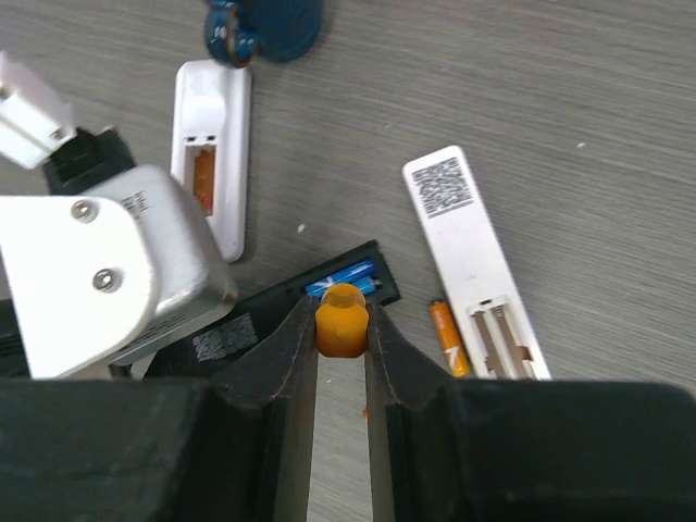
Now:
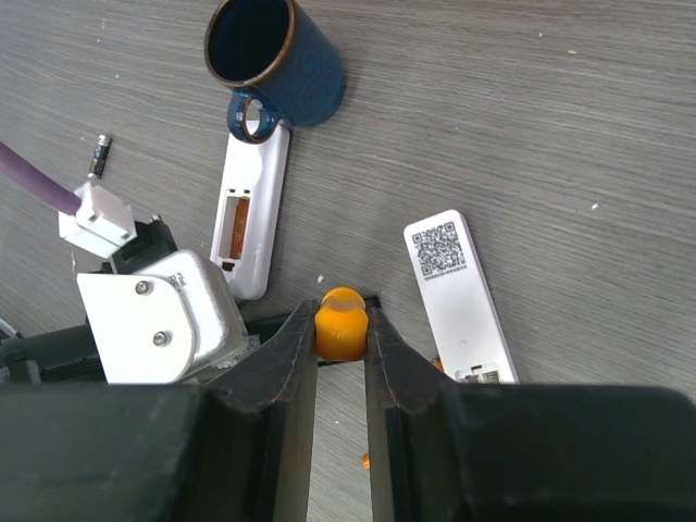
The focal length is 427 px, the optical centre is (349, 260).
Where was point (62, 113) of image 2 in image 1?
out of view
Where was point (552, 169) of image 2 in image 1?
[541, 109]
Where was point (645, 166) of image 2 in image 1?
[623, 108]
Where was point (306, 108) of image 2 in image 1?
[289, 34]
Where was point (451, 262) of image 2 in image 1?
[456, 198]
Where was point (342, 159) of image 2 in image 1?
[320, 99]
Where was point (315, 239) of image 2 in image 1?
[293, 186]
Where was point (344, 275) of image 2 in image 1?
[329, 223]
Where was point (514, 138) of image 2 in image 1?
[504, 80]
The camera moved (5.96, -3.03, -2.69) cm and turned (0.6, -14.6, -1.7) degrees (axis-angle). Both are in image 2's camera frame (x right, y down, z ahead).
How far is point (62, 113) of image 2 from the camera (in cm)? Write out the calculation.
In image 1: out of view, so can't triangulate
Estimated depth ≈ 44.6 cm
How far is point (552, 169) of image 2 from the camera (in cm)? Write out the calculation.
In image 1: (541, 109)
Lens distortion: small
Without the rotation = (541, 109) rotated by (-0.6, 14.6, 1.7) degrees = (697, 97)
Parallax in x = 697 − 552 = 145 px
Pixels from centre = 697 − 349 = 348 px
Depth = (focal length × move right − pixels from centre × move ahead) / parallax = (427 × 5.96 − 348 × (-2.69)) / 145 = (2544.92 − (-936.12)) / 145 = 3481.04 / 145 = 24.0 cm
